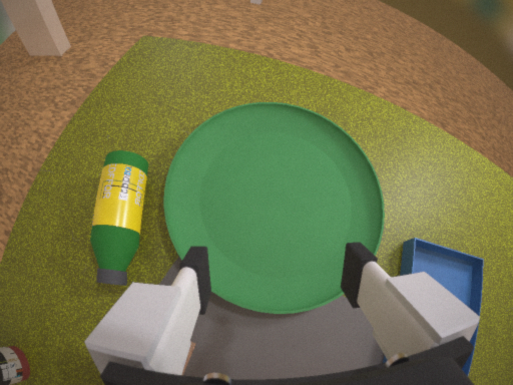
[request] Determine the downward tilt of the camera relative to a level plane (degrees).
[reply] 67°.
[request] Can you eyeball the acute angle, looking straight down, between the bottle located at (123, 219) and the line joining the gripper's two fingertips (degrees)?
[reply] 89°.
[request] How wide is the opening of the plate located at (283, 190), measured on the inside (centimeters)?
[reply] 23.4 centimeters.
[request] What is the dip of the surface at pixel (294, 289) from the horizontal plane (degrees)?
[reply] 19°.
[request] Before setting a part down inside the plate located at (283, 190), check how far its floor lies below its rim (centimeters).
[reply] 1.9 centimeters.
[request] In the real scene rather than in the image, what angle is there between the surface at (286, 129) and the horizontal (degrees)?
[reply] 14°.
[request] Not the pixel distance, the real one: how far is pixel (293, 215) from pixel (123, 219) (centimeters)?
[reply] 16.9 centimeters.
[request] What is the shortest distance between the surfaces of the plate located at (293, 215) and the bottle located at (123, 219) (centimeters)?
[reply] 2.2 centimeters.
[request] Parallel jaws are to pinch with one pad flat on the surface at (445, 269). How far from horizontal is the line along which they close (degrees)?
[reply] 90°.
